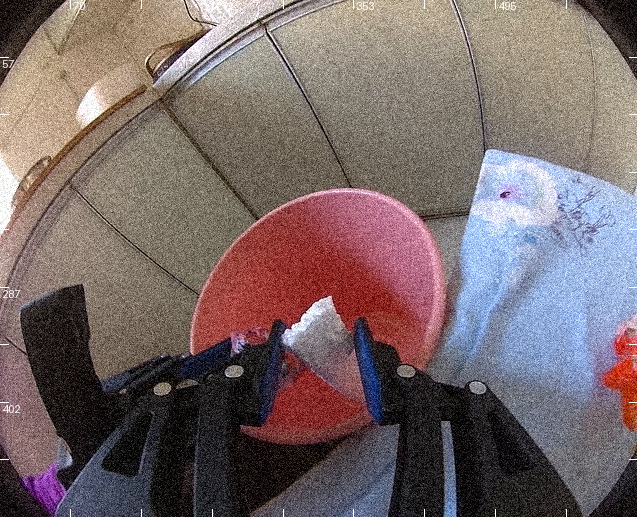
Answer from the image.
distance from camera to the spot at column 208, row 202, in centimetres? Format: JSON {"value_cm": 68}
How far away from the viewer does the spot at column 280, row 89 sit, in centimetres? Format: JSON {"value_cm": 46}
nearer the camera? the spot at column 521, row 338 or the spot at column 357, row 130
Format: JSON {"value": "spot at column 521, row 338"}
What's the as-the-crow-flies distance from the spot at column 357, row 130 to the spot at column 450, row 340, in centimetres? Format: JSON {"value_cm": 55}
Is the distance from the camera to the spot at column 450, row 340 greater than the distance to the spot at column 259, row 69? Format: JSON {"value": false}
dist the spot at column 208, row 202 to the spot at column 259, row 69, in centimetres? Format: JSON {"value_cm": 41}
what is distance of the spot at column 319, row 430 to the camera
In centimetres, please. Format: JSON {"value_cm": 11}
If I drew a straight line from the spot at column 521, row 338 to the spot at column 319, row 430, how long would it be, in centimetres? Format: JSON {"value_cm": 13}
